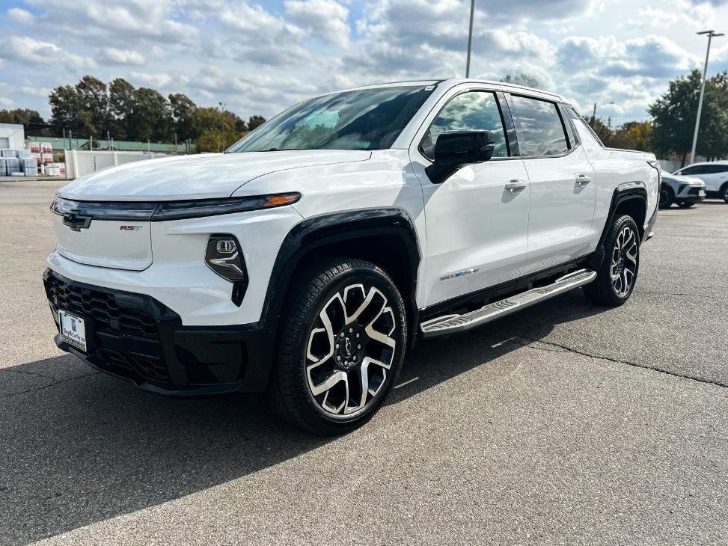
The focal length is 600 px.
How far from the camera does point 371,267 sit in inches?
120

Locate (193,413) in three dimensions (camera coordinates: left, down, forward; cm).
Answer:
(97, 79, 339)

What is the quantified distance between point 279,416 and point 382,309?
0.76 m

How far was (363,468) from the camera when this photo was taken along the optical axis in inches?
111

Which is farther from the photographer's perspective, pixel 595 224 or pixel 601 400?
pixel 595 224

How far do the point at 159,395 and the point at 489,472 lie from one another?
61.5 inches

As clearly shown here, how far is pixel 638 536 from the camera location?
2.31 meters

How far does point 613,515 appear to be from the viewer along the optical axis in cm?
243

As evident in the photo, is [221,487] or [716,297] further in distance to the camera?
[716,297]

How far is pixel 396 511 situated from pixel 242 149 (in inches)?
109

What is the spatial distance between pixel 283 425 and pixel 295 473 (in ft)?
1.62

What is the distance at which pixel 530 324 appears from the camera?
5173mm

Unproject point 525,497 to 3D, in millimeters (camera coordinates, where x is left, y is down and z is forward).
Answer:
(-696, 968, 2568)

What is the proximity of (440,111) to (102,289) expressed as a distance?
2.19 m

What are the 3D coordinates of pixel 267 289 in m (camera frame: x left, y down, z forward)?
(0.43, 0.07, 2.66)

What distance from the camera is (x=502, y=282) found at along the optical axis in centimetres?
413

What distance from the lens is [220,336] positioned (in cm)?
261

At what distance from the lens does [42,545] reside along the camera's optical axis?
225 cm

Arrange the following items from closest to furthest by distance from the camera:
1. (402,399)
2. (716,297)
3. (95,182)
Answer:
1. (95,182)
2. (402,399)
3. (716,297)

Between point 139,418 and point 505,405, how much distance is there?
2.07 meters

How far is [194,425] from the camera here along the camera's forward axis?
3244 mm

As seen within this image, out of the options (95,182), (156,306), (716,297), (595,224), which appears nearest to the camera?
(156,306)

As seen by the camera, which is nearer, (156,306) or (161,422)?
(156,306)
